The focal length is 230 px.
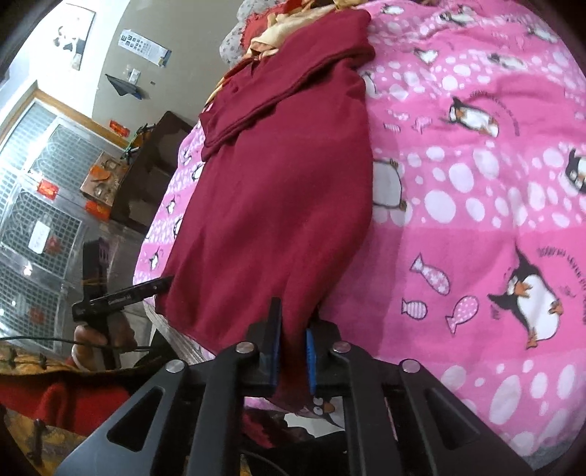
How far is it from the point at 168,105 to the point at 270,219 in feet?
6.864

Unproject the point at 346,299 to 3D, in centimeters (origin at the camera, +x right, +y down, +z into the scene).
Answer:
(2.9, 2.9, 12.0)

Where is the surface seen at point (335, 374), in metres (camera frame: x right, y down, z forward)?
(0.015, 0.045, 0.069)

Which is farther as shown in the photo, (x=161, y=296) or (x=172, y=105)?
(x=172, y=105)

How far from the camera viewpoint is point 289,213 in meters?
0.149

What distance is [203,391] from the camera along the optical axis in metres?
0.063

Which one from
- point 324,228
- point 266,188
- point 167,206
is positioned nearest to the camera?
point 324,228

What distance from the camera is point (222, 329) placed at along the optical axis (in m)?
0.176

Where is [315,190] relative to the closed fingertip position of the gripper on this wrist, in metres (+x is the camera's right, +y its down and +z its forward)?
(0.013, -0.072, 0.010)

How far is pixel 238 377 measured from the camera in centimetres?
6.4

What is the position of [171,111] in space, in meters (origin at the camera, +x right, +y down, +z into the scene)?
(-1.092, -1.209, 1.534)

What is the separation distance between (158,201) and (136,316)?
1349 millimetres

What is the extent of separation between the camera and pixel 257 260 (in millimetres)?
165

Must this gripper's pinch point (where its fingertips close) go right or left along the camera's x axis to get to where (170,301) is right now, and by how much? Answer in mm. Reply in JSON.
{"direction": "left", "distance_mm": 147}

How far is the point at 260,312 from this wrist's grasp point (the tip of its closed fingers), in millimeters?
34

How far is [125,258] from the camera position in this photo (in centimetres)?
194.7

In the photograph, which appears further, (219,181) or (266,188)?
(219,181)

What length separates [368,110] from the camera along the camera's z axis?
16.5cm

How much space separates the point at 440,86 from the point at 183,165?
57.9 cm

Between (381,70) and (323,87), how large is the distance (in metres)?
0.068

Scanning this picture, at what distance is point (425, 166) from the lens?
12.1 centimetres

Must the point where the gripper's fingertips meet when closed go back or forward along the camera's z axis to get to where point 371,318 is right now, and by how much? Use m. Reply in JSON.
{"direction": "back", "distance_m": 0.019}

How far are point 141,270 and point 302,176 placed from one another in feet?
1.635

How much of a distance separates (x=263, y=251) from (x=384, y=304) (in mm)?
92

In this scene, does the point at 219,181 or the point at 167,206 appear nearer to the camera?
the point at 219,181

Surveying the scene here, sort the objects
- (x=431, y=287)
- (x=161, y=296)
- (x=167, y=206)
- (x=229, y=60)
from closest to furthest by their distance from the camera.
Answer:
(x=431, y=287) < (x=161, y=296) < (x=167, y=206) < (x=229, y=60)

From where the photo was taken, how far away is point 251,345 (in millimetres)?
79
